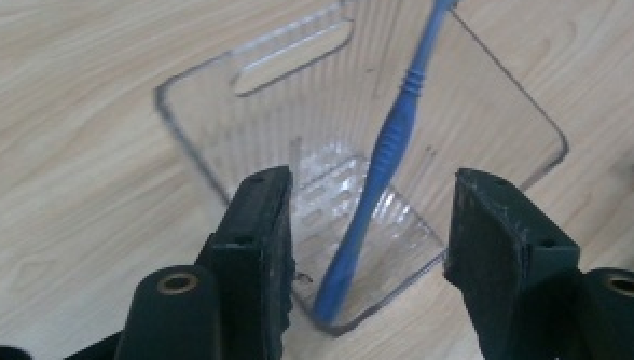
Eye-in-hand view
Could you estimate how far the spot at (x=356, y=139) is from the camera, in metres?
Close to 0.256 m.
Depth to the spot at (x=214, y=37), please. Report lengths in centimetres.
Maybe 30.9 cm.
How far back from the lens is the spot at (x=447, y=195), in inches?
Estimated at 9.1 in.
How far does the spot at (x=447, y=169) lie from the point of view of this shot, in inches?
8.6 in from the camera.
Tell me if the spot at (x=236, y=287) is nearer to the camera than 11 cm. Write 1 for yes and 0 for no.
1
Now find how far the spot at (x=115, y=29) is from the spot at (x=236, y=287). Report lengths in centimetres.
I'd say 28.1 cm.
